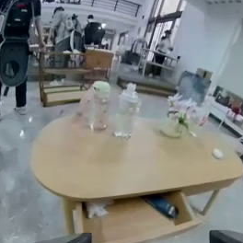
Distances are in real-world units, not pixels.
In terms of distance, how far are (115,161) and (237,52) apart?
12.135 feet

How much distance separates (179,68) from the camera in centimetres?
397.1

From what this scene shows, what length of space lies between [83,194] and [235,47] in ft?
12.834

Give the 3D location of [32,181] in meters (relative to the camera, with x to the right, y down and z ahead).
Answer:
(-0.605, 0.349, 0.822)

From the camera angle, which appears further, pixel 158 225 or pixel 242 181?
pixel 242 181

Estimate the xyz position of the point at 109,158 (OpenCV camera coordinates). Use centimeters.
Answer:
(-4.3, 12.0, 45.2)

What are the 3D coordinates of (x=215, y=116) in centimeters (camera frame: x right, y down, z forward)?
(215.4, -23.3, 287.8)

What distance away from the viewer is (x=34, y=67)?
2786 mm

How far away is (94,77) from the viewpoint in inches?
129.51

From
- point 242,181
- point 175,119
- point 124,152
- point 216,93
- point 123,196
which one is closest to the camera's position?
point 123,196

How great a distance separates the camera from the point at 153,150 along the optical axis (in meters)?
0.533

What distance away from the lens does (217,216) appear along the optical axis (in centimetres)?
67.9

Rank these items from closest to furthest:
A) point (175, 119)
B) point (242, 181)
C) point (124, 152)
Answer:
point (124, 152), point (175, 119), point (242, 181)

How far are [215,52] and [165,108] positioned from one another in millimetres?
2008

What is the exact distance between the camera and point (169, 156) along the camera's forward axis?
51.4cm

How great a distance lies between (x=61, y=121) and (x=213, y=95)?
346.8 cm

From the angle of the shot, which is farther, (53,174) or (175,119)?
(175,119)

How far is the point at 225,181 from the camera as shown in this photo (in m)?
0.443

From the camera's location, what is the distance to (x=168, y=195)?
43.3cm

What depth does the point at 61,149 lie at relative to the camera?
463mm

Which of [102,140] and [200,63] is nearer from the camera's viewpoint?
[102,140]

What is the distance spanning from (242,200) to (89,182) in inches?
53.64

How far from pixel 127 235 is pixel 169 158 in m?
0.316
